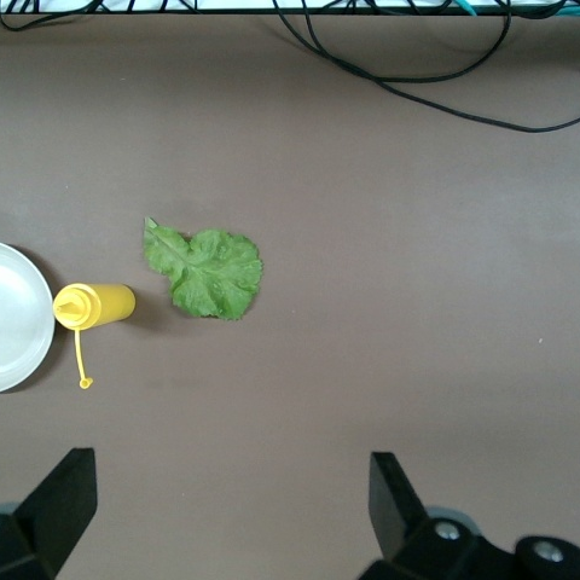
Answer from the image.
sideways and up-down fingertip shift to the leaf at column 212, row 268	2 inches left / 2 inches up
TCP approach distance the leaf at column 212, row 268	17 inches
